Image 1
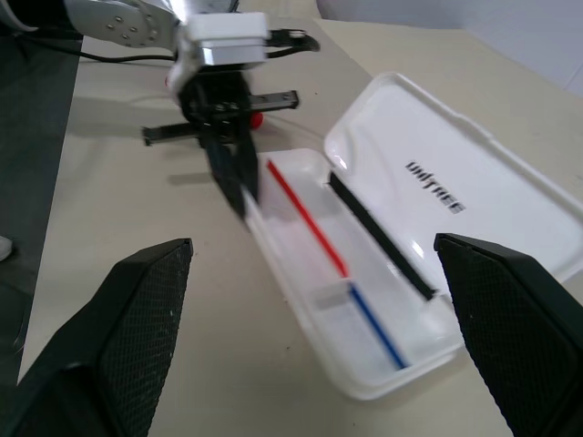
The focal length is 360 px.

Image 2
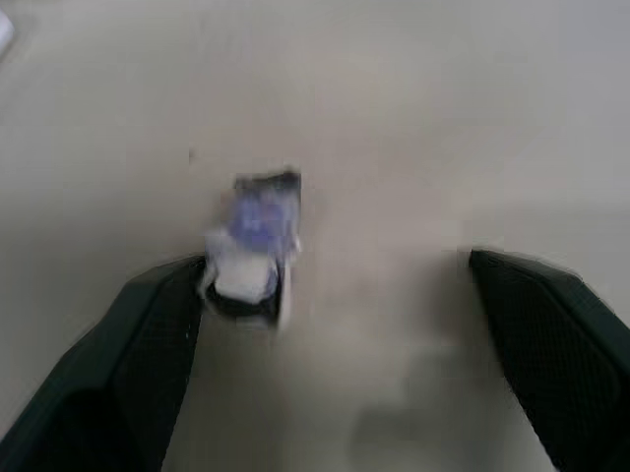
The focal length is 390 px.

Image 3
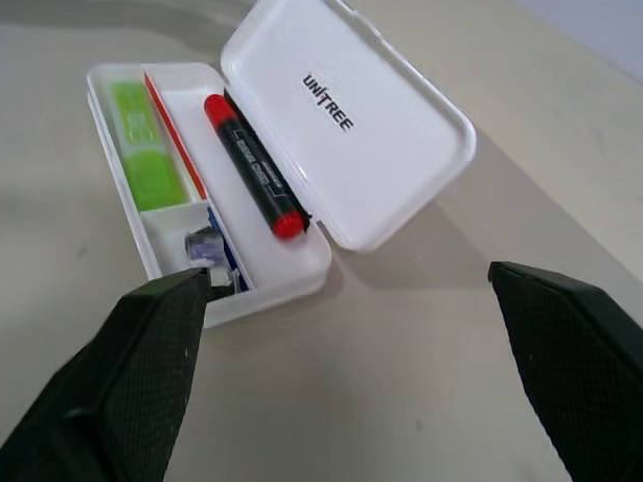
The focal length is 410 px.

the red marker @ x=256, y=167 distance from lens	24.1 cm.
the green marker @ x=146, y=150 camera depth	23.4 cm.
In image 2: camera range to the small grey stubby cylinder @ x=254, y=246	8.9 cm.
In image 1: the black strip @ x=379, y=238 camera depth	25.7 cm.
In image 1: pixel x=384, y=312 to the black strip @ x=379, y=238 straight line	5.4 cm.
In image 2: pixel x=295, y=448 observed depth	8.3 cm.
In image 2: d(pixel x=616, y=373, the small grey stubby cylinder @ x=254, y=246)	6.8 cm.
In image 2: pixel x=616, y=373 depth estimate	5.5 cm.
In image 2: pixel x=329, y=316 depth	9.6 cm.
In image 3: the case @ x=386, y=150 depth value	21.3 cm.
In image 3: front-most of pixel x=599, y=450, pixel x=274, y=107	Pixel x=599, y=450.
